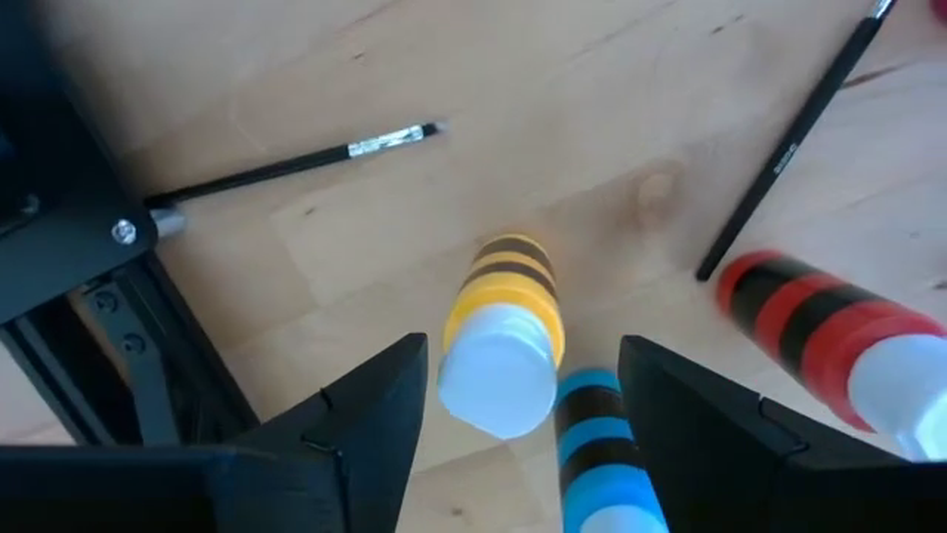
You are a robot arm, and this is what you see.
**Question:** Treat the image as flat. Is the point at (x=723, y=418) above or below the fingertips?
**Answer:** Below

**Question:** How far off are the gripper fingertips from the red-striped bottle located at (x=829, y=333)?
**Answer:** 8.8 cm

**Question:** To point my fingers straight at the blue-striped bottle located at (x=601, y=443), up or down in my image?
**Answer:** Down

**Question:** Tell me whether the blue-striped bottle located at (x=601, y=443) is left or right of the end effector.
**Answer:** Right

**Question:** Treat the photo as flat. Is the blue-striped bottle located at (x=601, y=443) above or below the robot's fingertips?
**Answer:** Below

